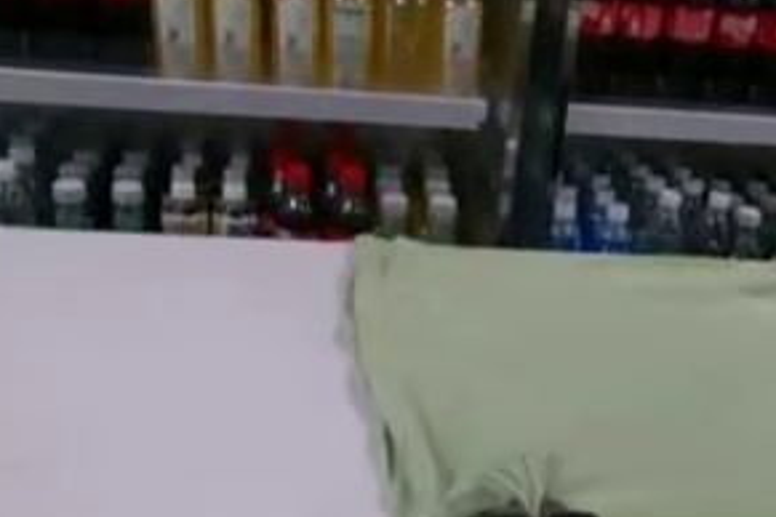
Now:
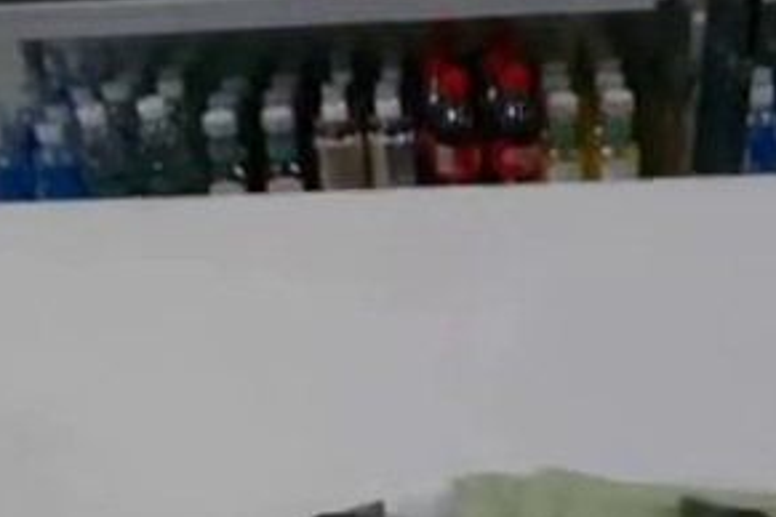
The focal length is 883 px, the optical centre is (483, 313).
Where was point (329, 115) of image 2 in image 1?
[178, 194]
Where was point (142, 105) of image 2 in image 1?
out of view
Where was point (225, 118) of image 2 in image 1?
[75, 187]
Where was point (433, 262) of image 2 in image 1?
[272, 288]
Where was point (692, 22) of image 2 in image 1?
[506, 145]
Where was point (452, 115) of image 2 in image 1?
[293, 204]
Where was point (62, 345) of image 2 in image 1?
out of view
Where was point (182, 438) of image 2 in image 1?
[73, 387]
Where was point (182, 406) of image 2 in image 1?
[72, 367]
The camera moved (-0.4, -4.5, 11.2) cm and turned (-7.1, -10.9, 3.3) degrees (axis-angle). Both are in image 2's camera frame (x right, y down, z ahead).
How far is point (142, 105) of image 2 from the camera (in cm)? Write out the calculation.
In image 1: out of view, so can't triangulate
Estimated depth ≈ 108.2 cm
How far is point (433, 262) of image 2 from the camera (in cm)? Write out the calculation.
In image 1: (272, 288)
Lens distortion: small
Corrected for the turn = (272, 288) rotated by (7.1, 10.9, -3.3) degrees = (438, 187)
Shift in y = 187 − 262 = -75 px
Pixels from centre = 187 − 313 = -126 px
Depth = (focal length × move down − pixels from centre × move ahead) ÷ shift = (883 × (-4.5) − (-126) × 11.2) ÷ (-75) = (-3973.5 − (-1411.2)) ÷ (-75) = -2562.3 ÷ (-75) = 34.2 cm
